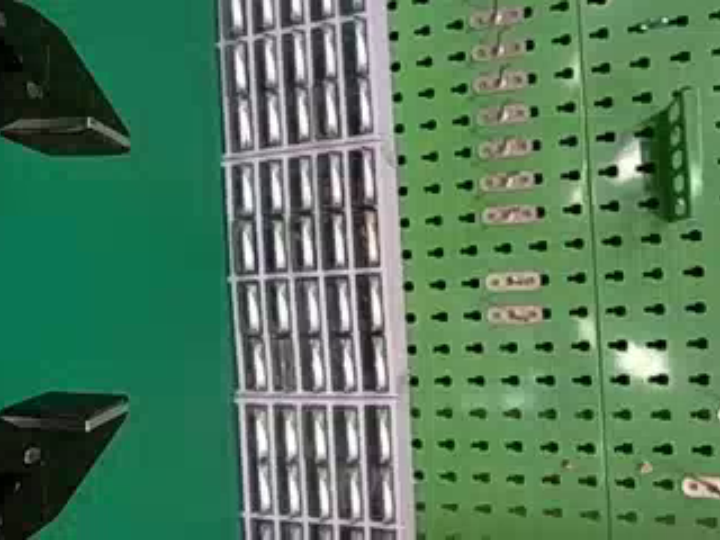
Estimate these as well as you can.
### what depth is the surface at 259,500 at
66.6 cm.

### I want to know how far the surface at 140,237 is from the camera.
50.2 cm.

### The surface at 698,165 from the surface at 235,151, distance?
60.3 cm.

